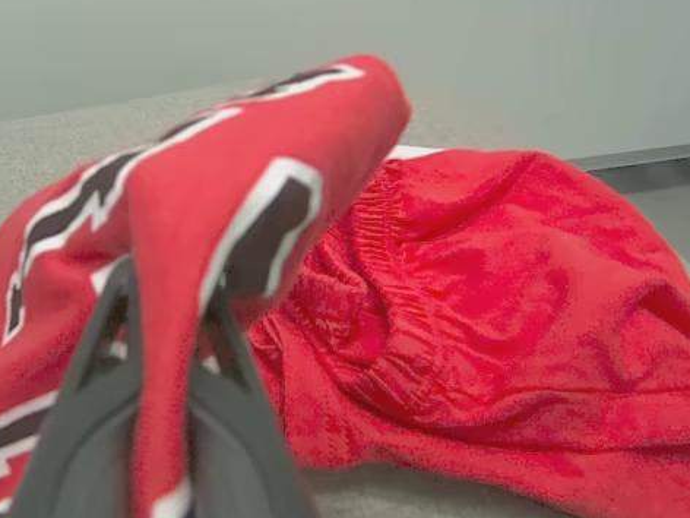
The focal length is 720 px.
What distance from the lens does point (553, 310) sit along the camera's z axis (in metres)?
0.25

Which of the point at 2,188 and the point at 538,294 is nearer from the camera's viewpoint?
the point at 538,294

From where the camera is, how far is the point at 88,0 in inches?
25.11

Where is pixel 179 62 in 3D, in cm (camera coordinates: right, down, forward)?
(-16.6, -20.0, 70.4)

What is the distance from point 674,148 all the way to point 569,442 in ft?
2.71

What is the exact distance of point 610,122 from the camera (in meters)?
0.91

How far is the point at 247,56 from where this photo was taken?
72.4cm

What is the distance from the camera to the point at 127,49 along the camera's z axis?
67.8 cm

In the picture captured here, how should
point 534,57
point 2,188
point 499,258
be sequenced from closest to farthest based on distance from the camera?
point 499,258, point 2,188, point 534,57

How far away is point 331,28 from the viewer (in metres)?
0.73

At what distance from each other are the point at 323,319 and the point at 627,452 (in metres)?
0.10

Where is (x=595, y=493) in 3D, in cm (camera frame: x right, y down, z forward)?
(6.8, 6.6, 22.3)

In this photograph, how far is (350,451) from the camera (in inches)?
8.60

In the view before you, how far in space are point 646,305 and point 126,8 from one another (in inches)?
22.13

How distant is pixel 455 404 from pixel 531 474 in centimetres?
2.8

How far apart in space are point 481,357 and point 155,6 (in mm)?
551

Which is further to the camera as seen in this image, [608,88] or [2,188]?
[608,88]

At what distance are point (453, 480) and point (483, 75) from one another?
65.1cm

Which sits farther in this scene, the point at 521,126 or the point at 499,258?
the point at 521,126

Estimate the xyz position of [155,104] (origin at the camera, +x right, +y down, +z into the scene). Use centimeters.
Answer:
(-11.8, -9.8, 43.8)

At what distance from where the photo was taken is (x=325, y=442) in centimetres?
21.7

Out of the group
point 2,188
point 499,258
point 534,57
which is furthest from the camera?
point 534,57

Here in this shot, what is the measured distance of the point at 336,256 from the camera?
26.0 cm
